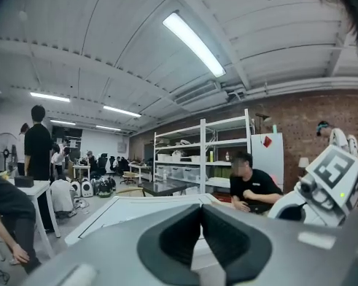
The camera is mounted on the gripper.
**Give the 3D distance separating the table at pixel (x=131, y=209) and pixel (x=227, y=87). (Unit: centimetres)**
280 cm

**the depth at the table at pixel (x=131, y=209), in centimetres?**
62 cm

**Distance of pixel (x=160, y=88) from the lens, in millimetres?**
2828 mm

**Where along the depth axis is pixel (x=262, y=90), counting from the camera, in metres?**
1.84 m

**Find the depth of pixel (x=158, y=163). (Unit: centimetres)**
386 cm

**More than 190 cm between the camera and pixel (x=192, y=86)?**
yep

